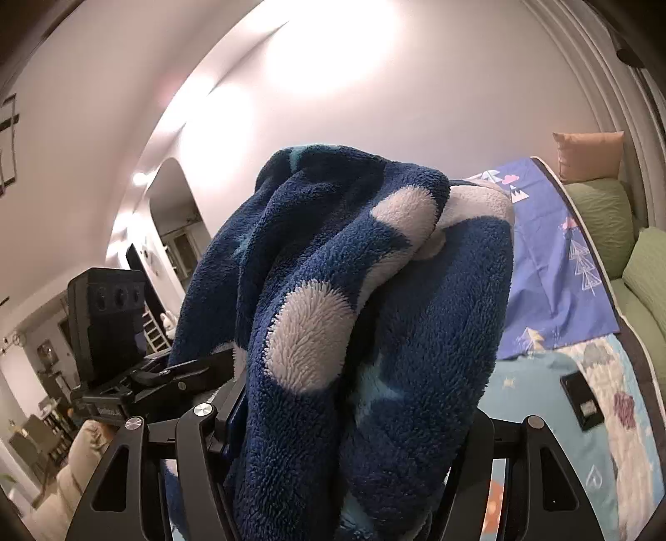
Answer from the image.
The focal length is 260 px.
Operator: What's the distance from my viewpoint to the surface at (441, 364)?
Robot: 59 mm
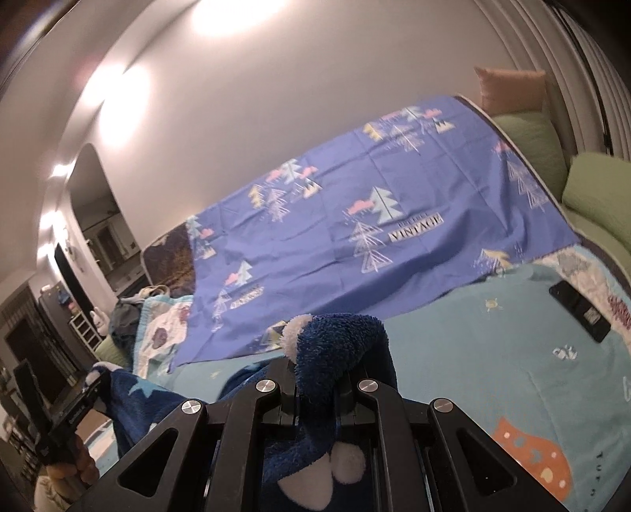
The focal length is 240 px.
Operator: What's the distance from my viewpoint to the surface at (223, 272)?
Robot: 998 mm
